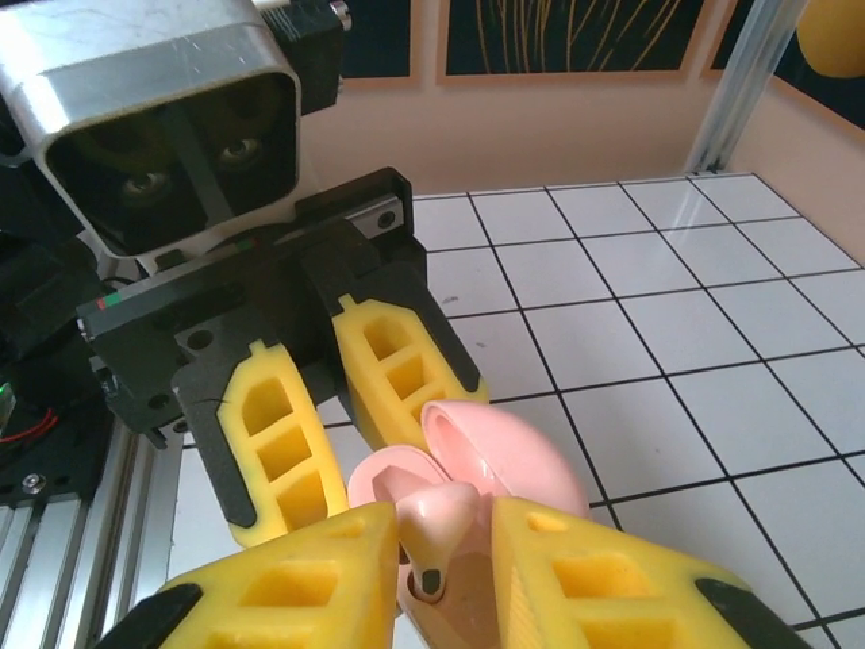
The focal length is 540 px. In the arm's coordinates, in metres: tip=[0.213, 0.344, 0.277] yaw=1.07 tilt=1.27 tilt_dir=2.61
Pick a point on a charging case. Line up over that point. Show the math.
Charging case: at (507, 453)
Where the gripper would land: (443, 527)
Gap right in the image ≈ 0.012 m
Gap up in the image ≈ 0.012 m
Image right, in the arm's axes = (cos(yaw), sin(yaw)) = (cos(1.07), sin(1.07)) = (0.480, 0.877)
Image up, in the arm's axes = (-sin(yaw), cos(yaw)) = (-0.877, 0.480)
Move = gap right × image right + gap up × image up = 0.012 × (0.480, 0.877) + 0.012 × (-0.877, 0.480) = (-0.005, 0.016) m
Goal = tip + move = (0.213, 0.344) + (-0.005, 0.016) = (0.208, 0.360) m
Length of the move = √((-0.005)² + 0.016²) = 0.017 m
Lined up to begin with (within 0.02 m)? 0.017 < 0.02, so yes
